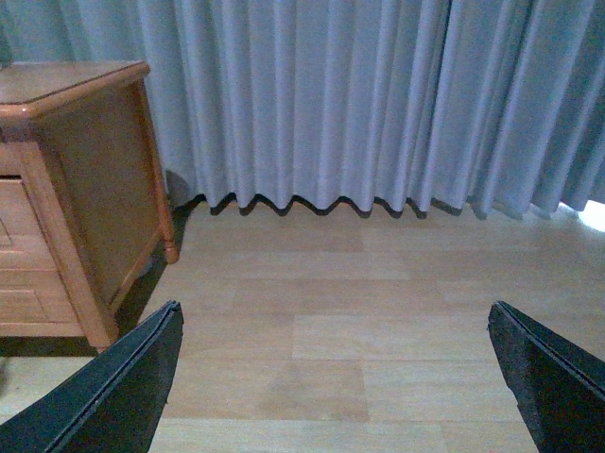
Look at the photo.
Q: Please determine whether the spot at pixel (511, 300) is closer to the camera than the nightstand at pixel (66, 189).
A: No
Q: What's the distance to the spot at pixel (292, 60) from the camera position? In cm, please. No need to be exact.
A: The spot at pixel (292, 60) sits about 99 cm away.
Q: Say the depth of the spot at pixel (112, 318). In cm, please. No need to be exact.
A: It's 66 cm away.
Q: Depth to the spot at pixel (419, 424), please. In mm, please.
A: Around 630 mm.
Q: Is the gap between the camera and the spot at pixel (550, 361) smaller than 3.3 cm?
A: No
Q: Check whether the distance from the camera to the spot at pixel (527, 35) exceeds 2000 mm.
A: No
